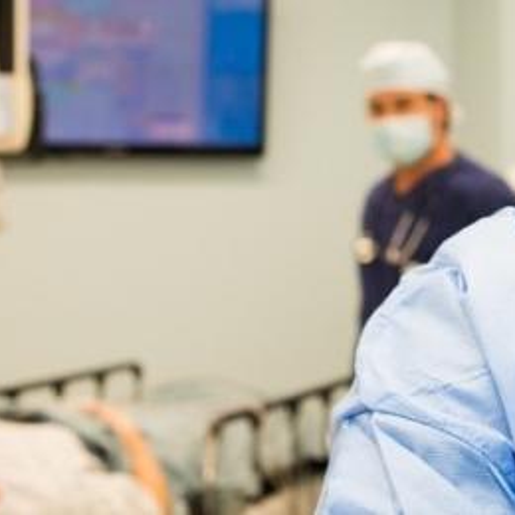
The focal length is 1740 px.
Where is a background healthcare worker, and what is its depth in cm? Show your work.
Position in the image: (416, 169)
Endpoints: (363, 321), (416, 42)
Apparent size = √((416 − 363)² + (321 − 42)²) = 284 px
Physical size ≈ 57.7 cm
Distance = focal length × physical size / apparent size = 1740 × 57.7 / 284 = 353.5 cm
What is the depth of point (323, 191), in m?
4.186
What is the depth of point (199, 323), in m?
4.047
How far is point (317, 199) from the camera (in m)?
4.179
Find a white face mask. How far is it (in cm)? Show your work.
Position in the image: (405, 139)
Endpoints: (375, 141), (432, 135)
Apparent size = √((432 − 375)² + (141 − 135)²) = 57 px
Physical size ≈ 11.7 cm
Distance = focal length × physical size / apparent size = 1740 × 11.7 / 57 = 357.2 cm
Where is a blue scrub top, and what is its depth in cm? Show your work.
Position in the image: (430, 205)
Endpoints: (361, 270), (488, 171)
Apparent size = √((488 − 361)² + (270 − 171)²) = 161 px
Physical size ≈ 31.8 cm
Distance = focal length × physical size / apparent size = 1740 × 31.8 / 161 = 343.7 cm
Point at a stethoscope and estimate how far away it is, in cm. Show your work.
Position in the image: (399, 240)
Endpoints: (361, 264), (434, 203)
Apparent size = √((434 − 361)² + (264 − 203)²) = 95 px
Physical size ≈ 19.0 cm
Distance = focal length × physical size / apparent size = 1740 × 19.0 / 95 = 348.0 cm
